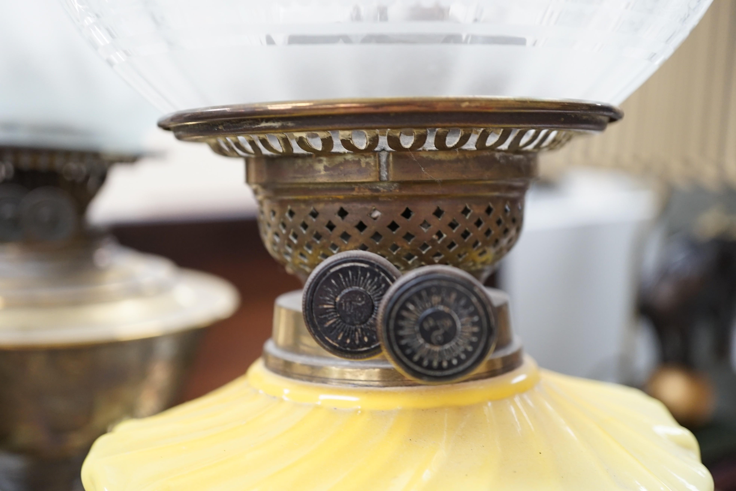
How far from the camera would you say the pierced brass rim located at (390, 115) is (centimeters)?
Around 22.2cm.
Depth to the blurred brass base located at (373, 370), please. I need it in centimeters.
The depth is 25.0cm.
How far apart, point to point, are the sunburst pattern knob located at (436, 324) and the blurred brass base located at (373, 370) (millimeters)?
The distance is about 34mm.
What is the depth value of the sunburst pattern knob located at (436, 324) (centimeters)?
It's about 22.2cm away.
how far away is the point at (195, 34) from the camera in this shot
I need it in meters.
Roughly 0.233m.
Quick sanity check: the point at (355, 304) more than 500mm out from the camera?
no
